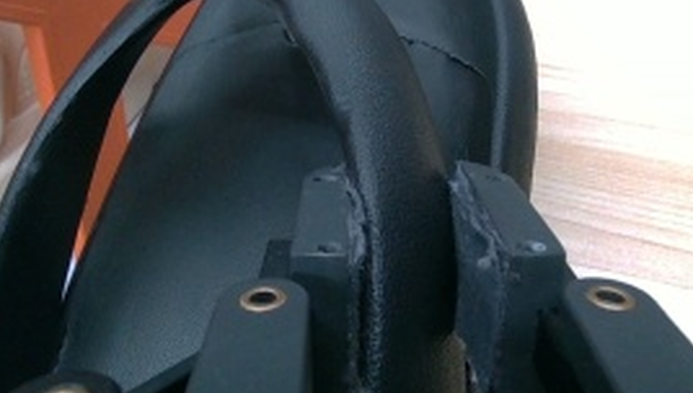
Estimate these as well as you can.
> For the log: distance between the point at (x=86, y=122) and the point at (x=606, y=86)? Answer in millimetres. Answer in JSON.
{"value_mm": 188}
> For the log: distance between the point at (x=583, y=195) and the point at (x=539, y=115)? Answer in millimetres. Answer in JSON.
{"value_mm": 38}
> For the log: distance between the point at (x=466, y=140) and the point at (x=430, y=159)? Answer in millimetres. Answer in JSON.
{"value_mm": 48}
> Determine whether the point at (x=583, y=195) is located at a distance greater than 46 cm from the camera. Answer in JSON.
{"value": false}
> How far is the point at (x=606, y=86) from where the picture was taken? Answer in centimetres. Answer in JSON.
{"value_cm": 21.8}
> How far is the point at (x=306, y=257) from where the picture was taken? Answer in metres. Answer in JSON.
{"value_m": 0.075}
